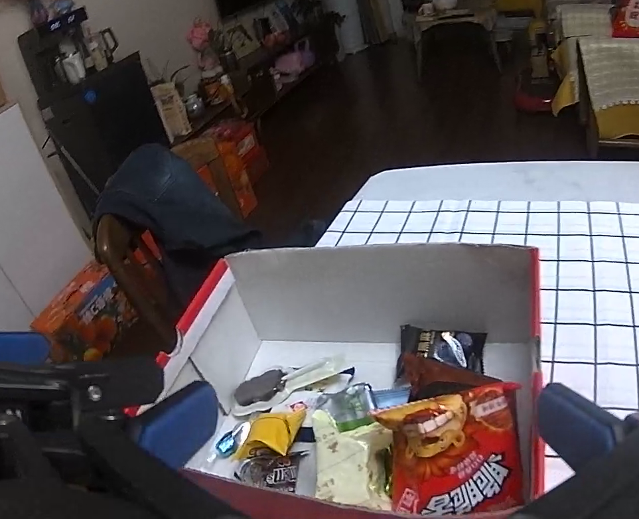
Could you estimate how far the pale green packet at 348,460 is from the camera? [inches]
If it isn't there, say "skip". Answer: 11.6
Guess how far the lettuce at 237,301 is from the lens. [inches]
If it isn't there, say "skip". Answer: skip
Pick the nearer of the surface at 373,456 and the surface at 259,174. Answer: surface at 373,456
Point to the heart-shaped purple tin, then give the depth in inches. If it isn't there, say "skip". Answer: skip
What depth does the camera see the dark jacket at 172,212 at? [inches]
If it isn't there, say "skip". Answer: 36.8
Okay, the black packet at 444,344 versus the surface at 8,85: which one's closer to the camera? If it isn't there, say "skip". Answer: black packet at 444,344
